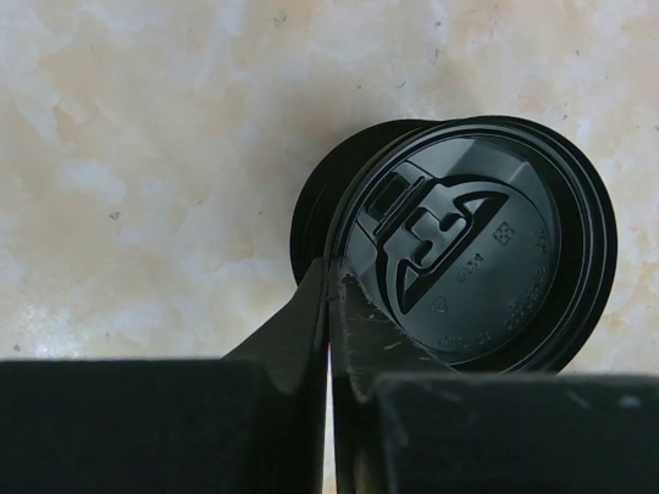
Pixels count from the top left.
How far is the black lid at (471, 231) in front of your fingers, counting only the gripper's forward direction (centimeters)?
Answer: 1.7cm
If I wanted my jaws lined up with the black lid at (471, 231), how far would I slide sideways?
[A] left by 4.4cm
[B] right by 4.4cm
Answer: B
